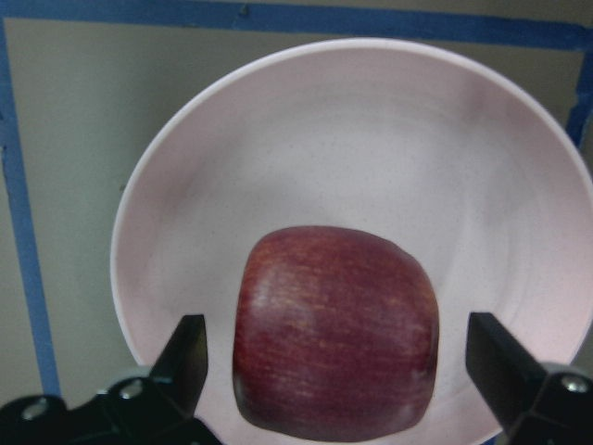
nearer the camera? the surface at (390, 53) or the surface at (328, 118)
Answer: The surface at (390, 53)
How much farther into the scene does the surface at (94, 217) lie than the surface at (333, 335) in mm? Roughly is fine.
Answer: 71 millimeters
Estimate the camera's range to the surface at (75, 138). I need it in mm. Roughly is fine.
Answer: 186 millimeters
